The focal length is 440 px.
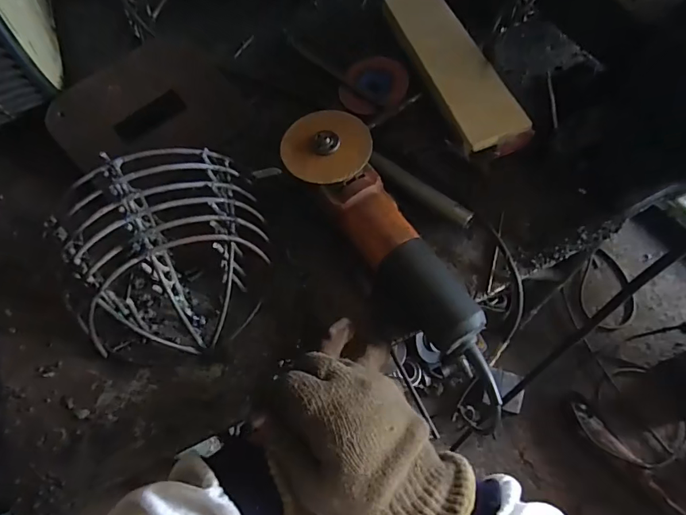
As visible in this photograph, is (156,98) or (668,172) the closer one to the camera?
(668,172)

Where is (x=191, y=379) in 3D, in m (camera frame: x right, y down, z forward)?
(-0.151, 0.121, 0.441)

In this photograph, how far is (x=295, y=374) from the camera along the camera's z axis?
0.279m

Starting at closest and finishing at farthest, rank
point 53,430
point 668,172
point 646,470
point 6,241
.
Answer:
point 53,430
point 668,172
point 6,241
point 646,470

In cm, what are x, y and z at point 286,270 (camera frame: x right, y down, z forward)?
(-6.4, 1.5, 50.1)

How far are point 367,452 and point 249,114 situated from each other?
48.1cm

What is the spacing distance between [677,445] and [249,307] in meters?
1.276

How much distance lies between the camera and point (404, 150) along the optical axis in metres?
0.551

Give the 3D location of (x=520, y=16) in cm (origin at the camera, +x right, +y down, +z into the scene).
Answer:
(26.0, -35.3, 65.2)

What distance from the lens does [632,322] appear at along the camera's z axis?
1.338m

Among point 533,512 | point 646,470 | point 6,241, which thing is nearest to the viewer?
point 533,512

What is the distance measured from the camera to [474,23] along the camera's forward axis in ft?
2.290

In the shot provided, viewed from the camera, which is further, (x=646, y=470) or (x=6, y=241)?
(x=646, y=470)

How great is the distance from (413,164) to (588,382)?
3.413 ft

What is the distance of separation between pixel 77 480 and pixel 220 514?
0.229 metres

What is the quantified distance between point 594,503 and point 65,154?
4.443 ft

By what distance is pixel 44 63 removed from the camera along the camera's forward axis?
1.929 ft

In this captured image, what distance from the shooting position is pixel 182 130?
575mm

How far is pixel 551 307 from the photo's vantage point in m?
1.342

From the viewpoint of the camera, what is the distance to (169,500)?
10.53 inches

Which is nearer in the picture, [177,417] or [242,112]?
[177,417]

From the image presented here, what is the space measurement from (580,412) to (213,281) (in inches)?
42.74

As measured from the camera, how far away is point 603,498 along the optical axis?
111.9 cm
